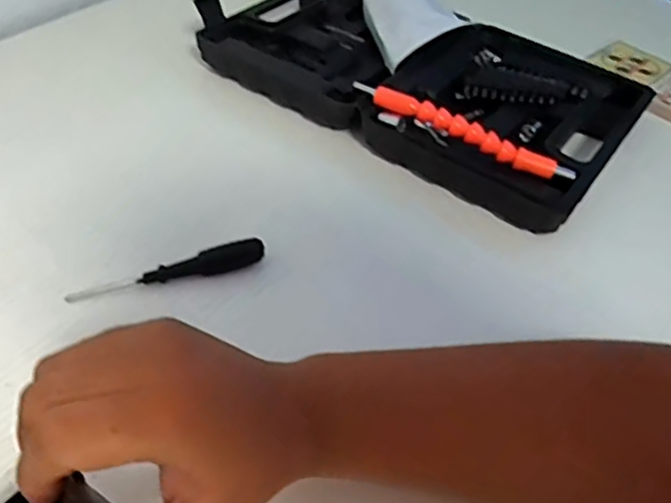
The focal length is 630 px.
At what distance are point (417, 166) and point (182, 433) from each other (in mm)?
304

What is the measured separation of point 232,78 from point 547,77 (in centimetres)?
27.3

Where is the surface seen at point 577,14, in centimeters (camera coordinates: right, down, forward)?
(33.5, -32.9, 87.7)

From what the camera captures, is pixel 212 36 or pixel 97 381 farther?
pixel 212 36

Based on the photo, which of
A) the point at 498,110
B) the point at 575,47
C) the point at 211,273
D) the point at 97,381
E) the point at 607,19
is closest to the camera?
the point at 97,381

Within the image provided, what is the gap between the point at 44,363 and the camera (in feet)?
0.759

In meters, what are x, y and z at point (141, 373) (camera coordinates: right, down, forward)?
(-0.066, 0.042, 0.211)

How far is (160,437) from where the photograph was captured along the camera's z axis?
20.0cm

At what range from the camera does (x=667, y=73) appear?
59.0 cm

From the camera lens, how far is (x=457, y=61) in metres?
0.543

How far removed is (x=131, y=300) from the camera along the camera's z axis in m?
0.361

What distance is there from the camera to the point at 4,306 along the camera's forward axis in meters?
0.350

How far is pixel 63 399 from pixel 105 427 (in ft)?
0.068

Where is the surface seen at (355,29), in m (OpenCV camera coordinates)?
(0.020, -0.216, 0.605)

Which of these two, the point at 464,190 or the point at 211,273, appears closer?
the point at 211,273

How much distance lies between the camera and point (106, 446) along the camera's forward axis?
0.192 m

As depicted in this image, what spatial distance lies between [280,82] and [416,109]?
0.116 m

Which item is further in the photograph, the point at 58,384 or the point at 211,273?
the point at 211,273

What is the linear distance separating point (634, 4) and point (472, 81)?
38.8 cm

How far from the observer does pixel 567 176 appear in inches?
17.54

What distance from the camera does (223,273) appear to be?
15.05 inches

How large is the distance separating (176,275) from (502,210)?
0.225 meters

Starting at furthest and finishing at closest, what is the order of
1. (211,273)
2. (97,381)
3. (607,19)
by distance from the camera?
1. (607,19)
2. (211,273)
3. (97,381)
